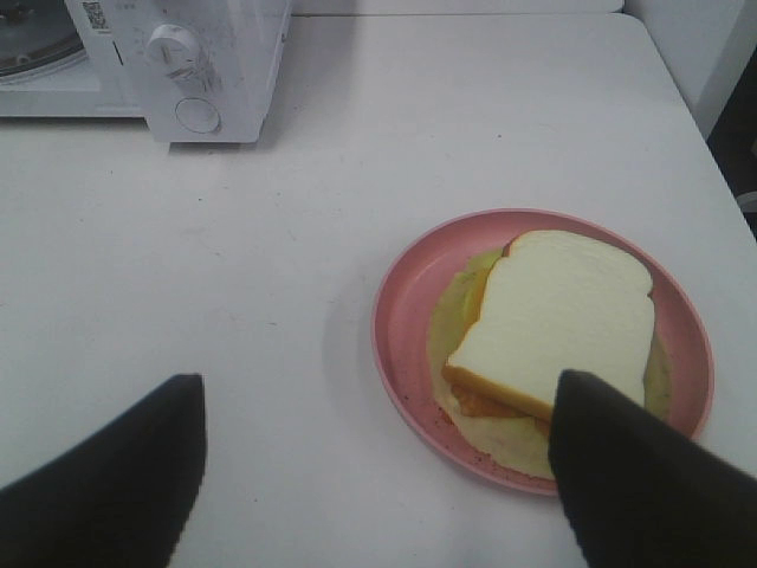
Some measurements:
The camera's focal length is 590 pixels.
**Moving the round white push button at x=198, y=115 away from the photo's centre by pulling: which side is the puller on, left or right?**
Left

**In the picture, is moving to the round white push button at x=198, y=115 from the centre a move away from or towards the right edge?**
Away from

